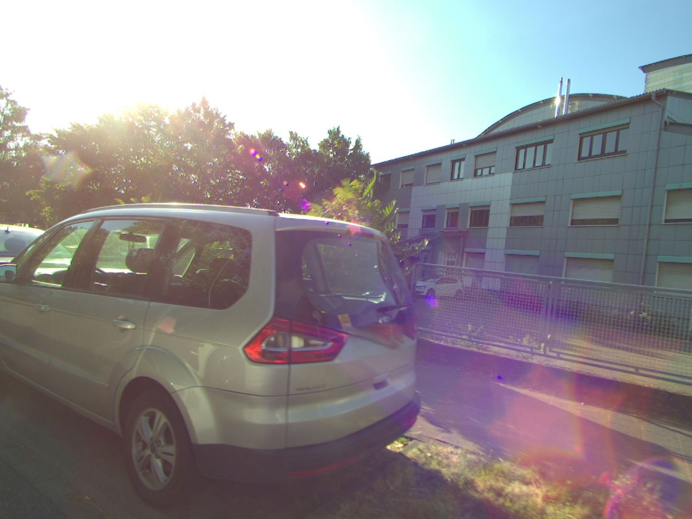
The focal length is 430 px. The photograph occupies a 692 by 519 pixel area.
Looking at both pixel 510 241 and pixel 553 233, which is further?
pixel 510 241

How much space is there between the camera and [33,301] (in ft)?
11.5

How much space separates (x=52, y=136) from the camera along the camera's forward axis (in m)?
29.4

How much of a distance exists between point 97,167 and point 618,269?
31.2 meters

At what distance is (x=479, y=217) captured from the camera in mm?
33665

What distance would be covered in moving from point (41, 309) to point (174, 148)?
103ft

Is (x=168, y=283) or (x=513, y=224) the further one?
(x=513, y=224)

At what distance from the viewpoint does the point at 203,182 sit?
30.8 meters

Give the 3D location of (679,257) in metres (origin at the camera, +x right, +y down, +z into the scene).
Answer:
(14.54, -0.11, 17.71)

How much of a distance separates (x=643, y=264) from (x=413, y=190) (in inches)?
755

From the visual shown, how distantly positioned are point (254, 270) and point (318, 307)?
387mm

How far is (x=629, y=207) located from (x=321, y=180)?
898 inches

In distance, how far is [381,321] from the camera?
2.58m

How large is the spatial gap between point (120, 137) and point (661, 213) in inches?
1247

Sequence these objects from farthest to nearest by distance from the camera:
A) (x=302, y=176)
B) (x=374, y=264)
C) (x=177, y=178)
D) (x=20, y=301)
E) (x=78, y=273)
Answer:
(x=302, y=176), (x=177, y=178), (x=20, y=301), (x=78, y=273), (x=374, y=264)

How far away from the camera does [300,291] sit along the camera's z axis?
2206 mm

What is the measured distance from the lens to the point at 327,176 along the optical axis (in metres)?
35.3

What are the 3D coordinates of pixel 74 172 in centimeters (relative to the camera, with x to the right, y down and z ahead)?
(-1749, -536, 2895)

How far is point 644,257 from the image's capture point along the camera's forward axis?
1886 cm

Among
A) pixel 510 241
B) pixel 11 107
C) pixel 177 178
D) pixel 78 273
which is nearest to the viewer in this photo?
pixel 78 273

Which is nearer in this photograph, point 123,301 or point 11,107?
point 123,301

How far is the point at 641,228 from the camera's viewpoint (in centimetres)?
1920

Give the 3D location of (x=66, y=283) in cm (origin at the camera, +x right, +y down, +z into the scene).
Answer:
(-239, 20, 382)
